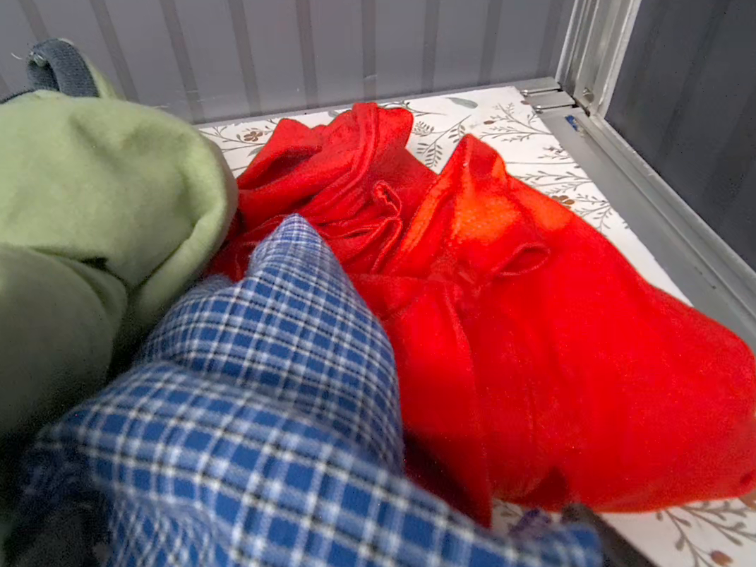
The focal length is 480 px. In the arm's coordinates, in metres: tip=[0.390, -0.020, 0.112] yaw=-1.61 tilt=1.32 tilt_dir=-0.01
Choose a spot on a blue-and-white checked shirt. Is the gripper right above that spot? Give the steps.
Blue-and-white checked shirt: at (229, 452)
Going straight down, the gripper lands at: (316, 529)
Gap right in the picture ≈ -0.011 m
Gap up in the picture ≈ -0.001 m
Picture right, in the arm's axes = (cos(yaw), sin(yaw)) = (cos(-1.61), sin(-1.61)) = (-0.039, -0.999)
Picture up, in the arm's axes = (-sin(yaw), cos(yaw)) = (0.999, -0.039)
Move = gap right * picture right + gap up * picture up = -0.011 * (-0.039, -0.999) + (-0.001) * (0.999, -0.039) = (-0.001, 0.011) m
Target = tip + move = (0.390, -0.020) + (-0.001, 0.011) = (0.389, -0.009) m
Length of the move = sqrt((-0.001)^2 + 0.011^2) = 0.011 m
Lined up (within 0.02 m)? 0.011 < 0.02, so yes
